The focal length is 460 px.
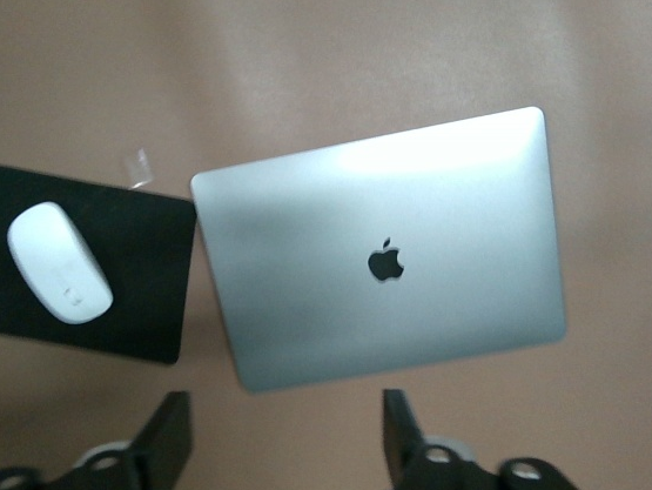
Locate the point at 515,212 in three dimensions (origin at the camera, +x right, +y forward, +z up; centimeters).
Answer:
(16.4, 39.7, 2.9)

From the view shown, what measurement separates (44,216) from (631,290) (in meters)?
0.528

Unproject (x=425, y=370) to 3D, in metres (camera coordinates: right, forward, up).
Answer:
(0.094, 0.434, -0.119)

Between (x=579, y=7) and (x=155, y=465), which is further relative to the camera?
(x=579, y=7)

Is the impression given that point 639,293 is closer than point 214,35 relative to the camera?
No

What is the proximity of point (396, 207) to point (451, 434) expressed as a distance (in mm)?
231

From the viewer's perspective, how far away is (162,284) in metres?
0.418

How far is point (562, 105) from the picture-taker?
0.384 m

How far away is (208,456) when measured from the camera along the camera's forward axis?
0.454 meters

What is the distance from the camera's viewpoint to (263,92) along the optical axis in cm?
38.3

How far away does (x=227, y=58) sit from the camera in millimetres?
377

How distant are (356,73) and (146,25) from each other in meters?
0.181

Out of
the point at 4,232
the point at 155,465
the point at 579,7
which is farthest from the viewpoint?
the point at 4,232

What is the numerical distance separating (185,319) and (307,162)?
18.5cm

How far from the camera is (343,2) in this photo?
0.368 m

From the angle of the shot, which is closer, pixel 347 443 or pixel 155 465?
pixel 155 465

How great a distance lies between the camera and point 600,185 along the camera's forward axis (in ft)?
1.302

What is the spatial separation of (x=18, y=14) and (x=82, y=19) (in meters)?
0.055

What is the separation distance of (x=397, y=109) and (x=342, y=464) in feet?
1.125

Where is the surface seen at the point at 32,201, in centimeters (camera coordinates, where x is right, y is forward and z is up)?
(-26.5, 40.1, 3.9)

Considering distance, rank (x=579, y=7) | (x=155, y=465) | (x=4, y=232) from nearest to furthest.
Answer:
1. (x=155, y=465)
2. (x=579, y=7)
3. (x=4, y=232)

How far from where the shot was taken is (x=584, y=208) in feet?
1.316

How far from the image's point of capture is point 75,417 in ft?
1.462
